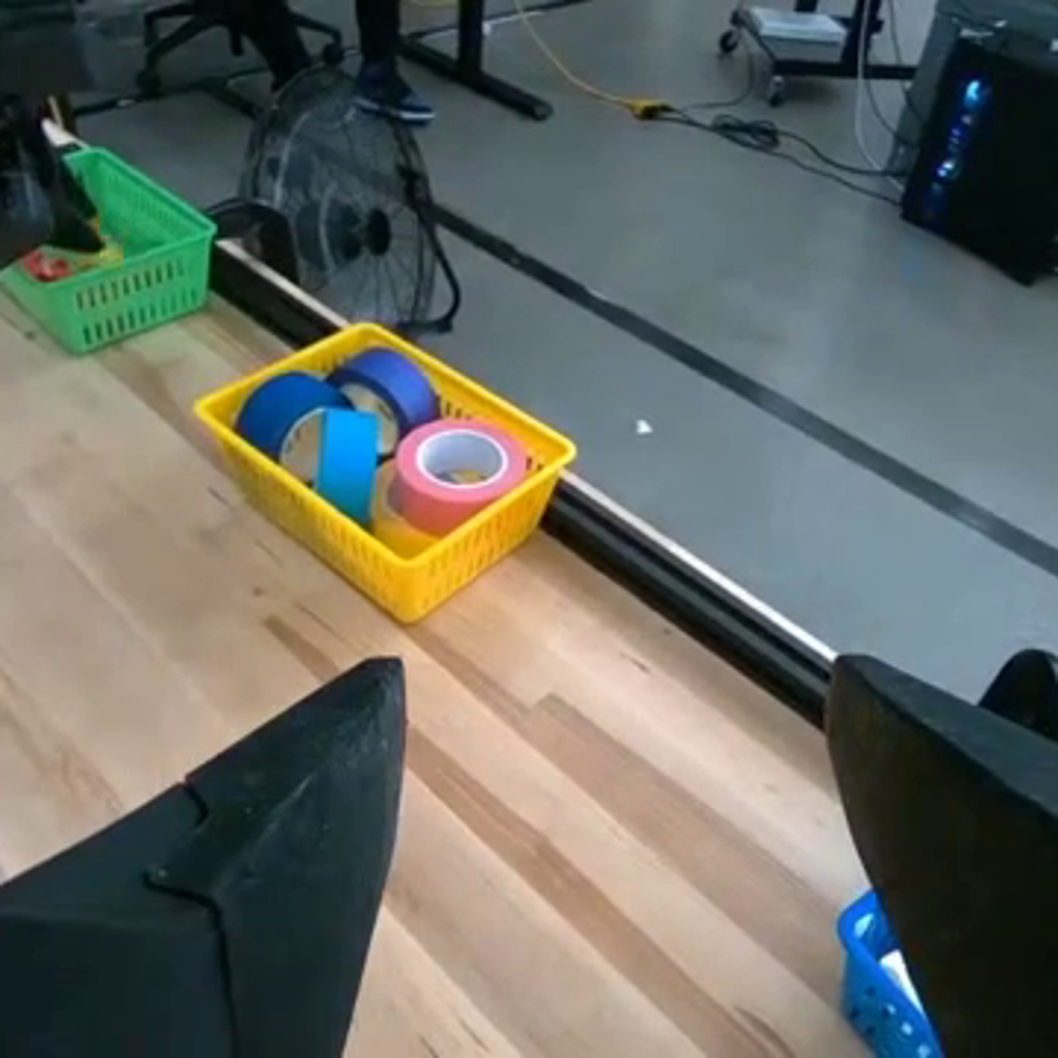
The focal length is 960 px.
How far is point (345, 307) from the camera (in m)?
1.79
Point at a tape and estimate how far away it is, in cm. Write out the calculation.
Pixel: (362, 433)
Endpoints: (342, 513), (352, 413)
Apparent size = sqrt((352 - 342)^2 + (513 - 413)^2) = 100 px
True size ≈ 4.7 cm
Distance from the camera = focal length * true size / apparent size = 960 * 4.7 / 100 = 45.1 cm
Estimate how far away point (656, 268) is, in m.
2.48
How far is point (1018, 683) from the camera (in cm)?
40.7
